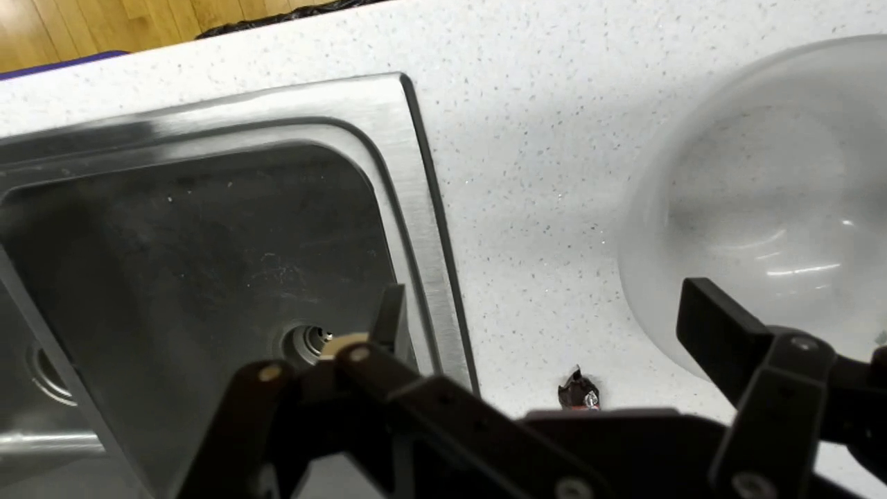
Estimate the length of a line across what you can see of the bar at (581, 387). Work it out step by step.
True size ≈ 3.2 cm
Edge pixels: (558, 387), (596, 387)
Apparent size = 596 − 558 = 38 px
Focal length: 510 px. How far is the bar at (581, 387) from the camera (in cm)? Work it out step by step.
Distance = focal length × true size ÷ apparent size = 510 × 3.2 ÷ 38 = 42.9 cm
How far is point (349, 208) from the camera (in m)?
0.429
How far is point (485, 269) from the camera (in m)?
0.398
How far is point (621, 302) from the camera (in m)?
0.392
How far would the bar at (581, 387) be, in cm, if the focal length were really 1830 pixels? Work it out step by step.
Distance = focal length × true size ÷ apparent size = 1830 × 3.2 ÷ 38 = 154.1 cm
